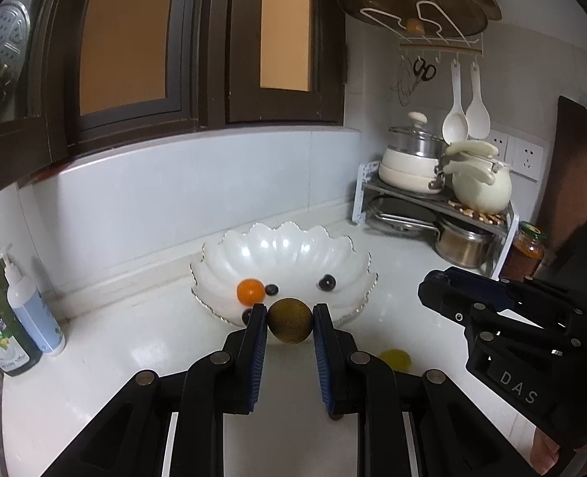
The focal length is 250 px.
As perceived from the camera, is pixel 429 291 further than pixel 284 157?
No

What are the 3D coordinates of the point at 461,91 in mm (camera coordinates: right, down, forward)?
(401, -354, 423)

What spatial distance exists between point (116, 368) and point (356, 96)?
2.596ft

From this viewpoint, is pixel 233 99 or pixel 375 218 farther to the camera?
pixel 375 218

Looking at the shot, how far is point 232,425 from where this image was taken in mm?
213

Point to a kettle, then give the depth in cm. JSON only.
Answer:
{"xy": [484, 190], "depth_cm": 41.4}

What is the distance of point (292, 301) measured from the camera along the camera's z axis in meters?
0.12

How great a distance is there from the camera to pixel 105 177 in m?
0.30

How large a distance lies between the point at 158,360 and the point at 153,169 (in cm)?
29.3

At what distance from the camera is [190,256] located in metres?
0.45

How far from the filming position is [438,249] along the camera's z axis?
21.43 inches

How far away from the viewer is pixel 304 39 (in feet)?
1.65

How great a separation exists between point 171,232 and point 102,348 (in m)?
0.24

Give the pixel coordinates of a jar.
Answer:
(523, 253)

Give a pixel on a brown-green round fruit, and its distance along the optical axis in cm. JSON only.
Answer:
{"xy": [290, 321], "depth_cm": 11.1}

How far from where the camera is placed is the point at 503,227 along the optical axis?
403mm

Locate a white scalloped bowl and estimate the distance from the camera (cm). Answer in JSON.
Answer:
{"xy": [292, 251], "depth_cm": 48.9}

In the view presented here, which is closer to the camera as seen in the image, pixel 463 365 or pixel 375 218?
pixel 463 365

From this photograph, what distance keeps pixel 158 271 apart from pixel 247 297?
0.613 ft

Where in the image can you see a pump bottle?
(33, 308)

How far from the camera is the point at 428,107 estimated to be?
51.2cm

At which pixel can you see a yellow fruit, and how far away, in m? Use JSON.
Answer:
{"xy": [395, 358], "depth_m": 0.253}

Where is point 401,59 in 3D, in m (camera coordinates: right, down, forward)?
(0.292, -0.485, 0.503)
